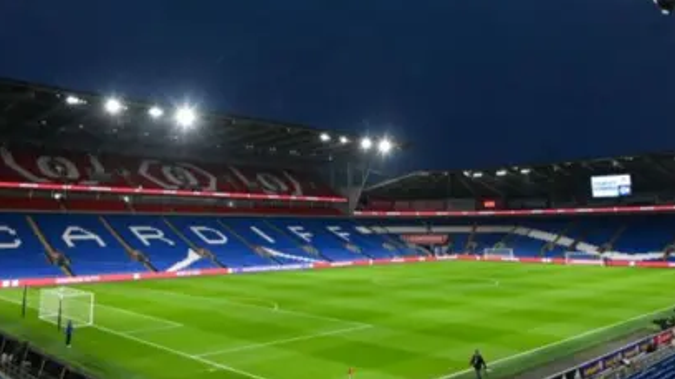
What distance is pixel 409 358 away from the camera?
21.7m

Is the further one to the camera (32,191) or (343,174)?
(343,174)

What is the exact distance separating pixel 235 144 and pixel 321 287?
2850 cm

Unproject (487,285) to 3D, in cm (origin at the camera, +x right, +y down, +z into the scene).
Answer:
(1101, 708, 4298)

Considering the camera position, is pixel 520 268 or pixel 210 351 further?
pixel 520 268

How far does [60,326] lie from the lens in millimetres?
26249

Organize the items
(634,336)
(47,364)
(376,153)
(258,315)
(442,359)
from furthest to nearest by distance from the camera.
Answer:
(376,153) > (258,315) > (634,336) > (442,359) > (47,364)

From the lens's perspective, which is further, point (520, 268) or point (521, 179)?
point (521, 179)

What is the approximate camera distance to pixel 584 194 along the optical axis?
252ft

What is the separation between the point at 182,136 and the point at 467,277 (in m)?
32.1

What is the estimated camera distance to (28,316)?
96.7 feet

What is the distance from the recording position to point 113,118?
5278 cm

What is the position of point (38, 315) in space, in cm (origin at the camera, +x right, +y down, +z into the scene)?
(-1500, 634, 2973)

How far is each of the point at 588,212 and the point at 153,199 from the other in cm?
5203

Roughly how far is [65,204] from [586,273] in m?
48.1

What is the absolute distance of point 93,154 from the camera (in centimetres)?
6095

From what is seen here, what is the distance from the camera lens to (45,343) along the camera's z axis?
23.8 metres

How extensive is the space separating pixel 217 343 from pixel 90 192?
3918 cm

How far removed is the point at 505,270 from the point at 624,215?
26.1 m

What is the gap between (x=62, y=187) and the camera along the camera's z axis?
176 ft

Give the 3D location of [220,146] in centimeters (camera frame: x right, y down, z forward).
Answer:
(-1282, -465, 6596)

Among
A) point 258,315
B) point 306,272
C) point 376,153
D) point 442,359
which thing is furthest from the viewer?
point 376,153

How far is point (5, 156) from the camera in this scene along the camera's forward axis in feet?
175
